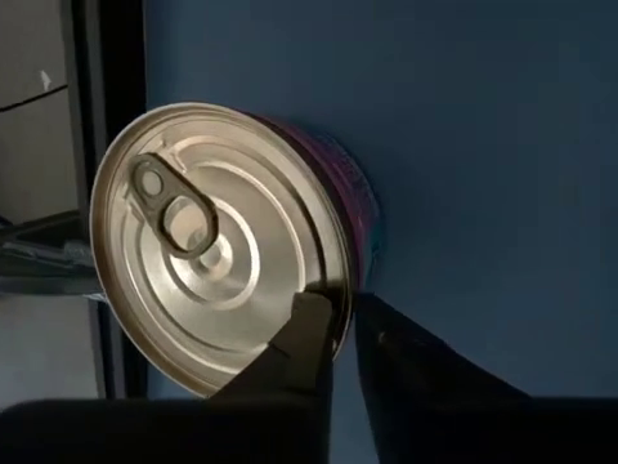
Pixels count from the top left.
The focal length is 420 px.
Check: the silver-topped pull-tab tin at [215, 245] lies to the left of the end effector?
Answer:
yes
